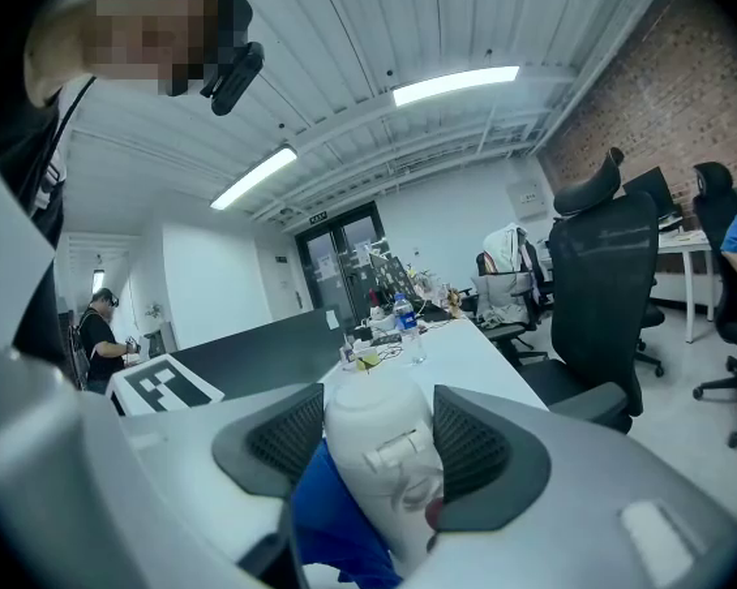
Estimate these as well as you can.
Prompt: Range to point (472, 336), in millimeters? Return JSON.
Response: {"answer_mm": 656}

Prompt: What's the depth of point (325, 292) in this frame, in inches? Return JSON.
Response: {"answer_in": 165.3}

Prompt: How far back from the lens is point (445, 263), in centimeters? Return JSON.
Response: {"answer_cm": 317.0}

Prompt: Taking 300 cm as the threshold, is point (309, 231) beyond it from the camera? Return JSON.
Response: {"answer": true}

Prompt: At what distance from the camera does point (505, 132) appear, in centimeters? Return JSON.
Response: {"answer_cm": 208.8}

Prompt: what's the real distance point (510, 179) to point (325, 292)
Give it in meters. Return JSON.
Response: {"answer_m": 4.136}

